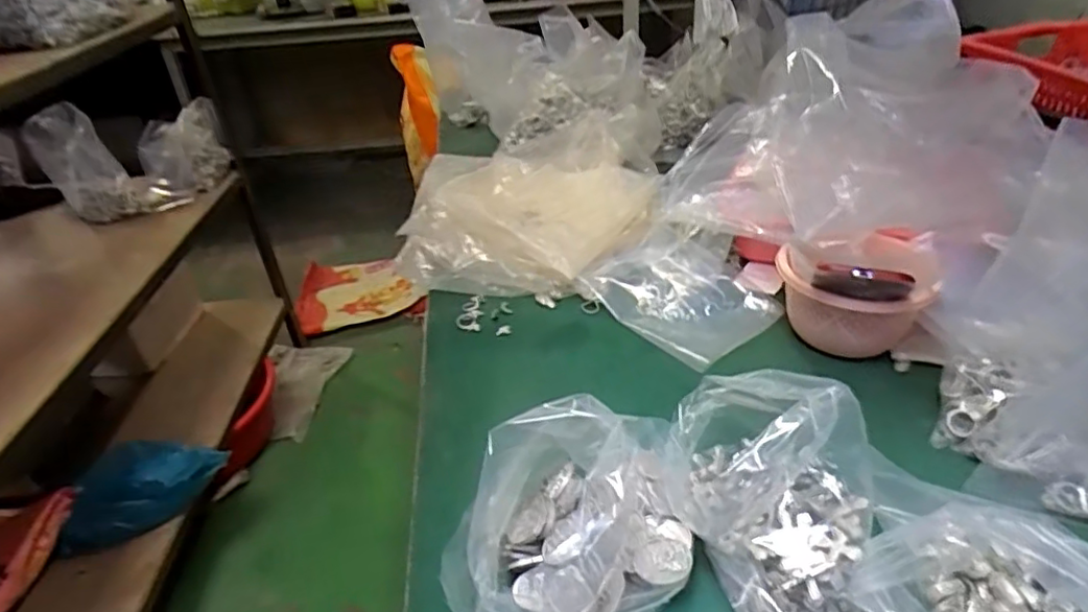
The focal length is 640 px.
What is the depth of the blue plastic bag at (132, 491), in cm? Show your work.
Edges: (58, 537), (228, 452)
True size ≈ 35.3 cm
Apparent size = √((228 - 58)² + (537 - 452)²) = 190 px
Distance = focal length · true size / apparent size = 640 · 35.3 / 190 = 118.9 cm
